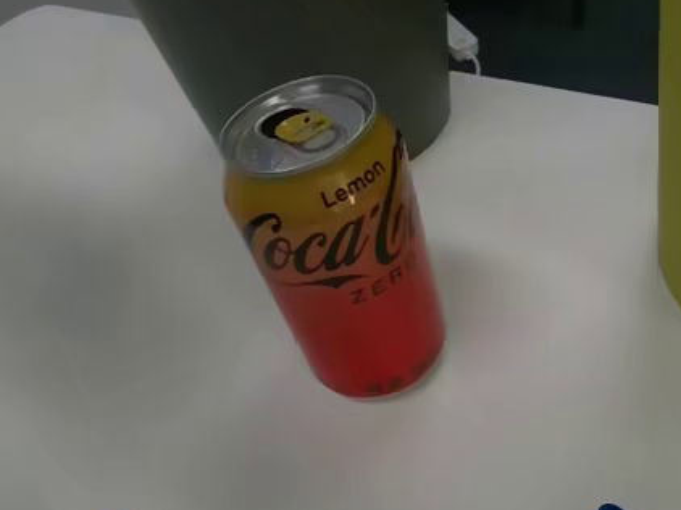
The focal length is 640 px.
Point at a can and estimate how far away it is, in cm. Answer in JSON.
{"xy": [334, 239], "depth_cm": 21.5}
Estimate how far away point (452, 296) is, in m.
0.326
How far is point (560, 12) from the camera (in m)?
1.866
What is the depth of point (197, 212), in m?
0.431
